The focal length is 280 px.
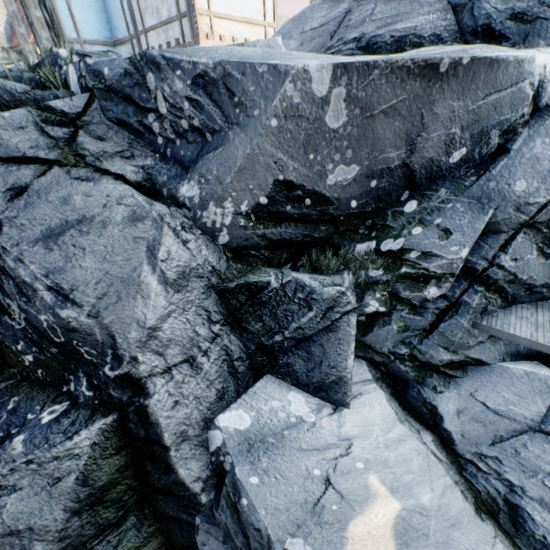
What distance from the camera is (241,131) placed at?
2834 millimetres

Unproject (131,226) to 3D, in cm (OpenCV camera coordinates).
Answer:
(-156, -53, 298)

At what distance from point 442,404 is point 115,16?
45.0 ft

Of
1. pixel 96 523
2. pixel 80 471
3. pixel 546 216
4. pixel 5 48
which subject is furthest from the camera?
pixel 5 48

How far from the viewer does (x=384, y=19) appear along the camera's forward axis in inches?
170

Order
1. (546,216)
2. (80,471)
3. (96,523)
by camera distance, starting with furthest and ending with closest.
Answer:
(546,216)
(96,523)
(80,471)

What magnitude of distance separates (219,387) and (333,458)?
157cm

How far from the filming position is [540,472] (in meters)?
3.75

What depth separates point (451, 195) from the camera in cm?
346

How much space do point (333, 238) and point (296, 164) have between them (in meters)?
1.27

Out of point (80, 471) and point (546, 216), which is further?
point (546, 216)

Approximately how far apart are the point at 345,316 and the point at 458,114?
2.62 metres

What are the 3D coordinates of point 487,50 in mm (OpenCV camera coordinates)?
(2443, -2581, 3158)

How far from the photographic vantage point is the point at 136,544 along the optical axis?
3453mm

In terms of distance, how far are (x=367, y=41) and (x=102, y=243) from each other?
482 centimetres

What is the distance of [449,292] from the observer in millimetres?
3846

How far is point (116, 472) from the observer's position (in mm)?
3096

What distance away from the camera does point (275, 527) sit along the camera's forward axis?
8.80 feet

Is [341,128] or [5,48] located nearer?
[341,128]

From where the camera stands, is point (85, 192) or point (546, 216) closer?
point (85, 192)

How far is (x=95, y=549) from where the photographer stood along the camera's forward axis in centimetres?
314

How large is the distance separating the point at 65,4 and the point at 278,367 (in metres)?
12.5

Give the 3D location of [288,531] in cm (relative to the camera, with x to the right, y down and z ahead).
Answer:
(13, 251, 269)
